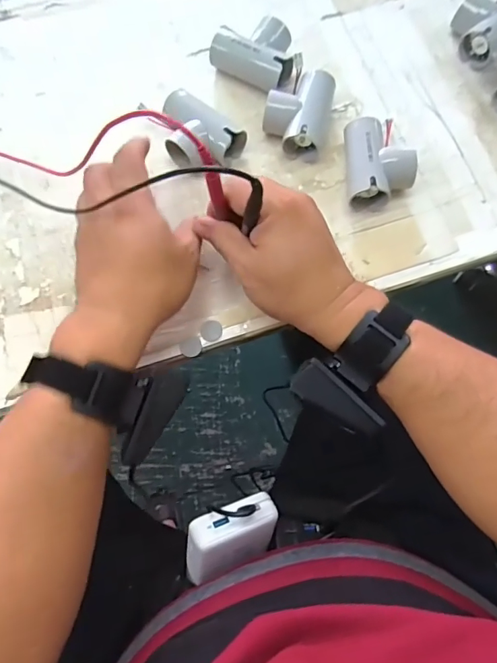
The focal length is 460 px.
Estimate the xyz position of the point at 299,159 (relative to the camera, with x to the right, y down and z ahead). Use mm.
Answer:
(47, -158, 424)

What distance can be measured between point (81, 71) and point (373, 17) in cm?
29.9

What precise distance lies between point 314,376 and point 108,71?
37.0 cm

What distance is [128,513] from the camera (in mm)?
598

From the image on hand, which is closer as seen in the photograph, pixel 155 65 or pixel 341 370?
pixel 341 370

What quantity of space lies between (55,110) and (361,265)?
33.0 cm

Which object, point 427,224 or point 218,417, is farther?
point 218,417

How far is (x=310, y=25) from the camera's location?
46.8 centimetres

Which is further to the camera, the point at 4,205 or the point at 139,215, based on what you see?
the point at 4,205

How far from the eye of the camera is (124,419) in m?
0.311

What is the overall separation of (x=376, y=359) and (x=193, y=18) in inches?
15.75

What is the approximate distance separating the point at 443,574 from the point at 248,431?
0.753 metres

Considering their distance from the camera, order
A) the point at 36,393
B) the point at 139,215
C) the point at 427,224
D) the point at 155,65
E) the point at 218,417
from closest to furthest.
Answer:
the point at 36,393 < the point at 139,215 < the point at 427,224 < the point at 155,65 < the point at 218,417

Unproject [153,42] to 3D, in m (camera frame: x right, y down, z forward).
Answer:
(-0.096, -0.292, 0.467)

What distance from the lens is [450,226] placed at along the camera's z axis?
1.336 ft

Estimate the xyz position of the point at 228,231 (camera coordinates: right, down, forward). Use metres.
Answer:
(-0.015, -0.073, 0.339)

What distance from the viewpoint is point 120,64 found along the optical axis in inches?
18.19

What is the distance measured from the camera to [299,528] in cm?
39.7

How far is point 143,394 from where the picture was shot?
12.62 inches

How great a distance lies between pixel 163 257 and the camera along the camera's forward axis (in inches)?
12.44

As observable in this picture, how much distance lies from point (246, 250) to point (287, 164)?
13.8cm

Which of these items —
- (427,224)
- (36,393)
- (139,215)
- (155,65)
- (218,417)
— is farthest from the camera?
(218,417)

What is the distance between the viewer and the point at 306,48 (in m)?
0.460
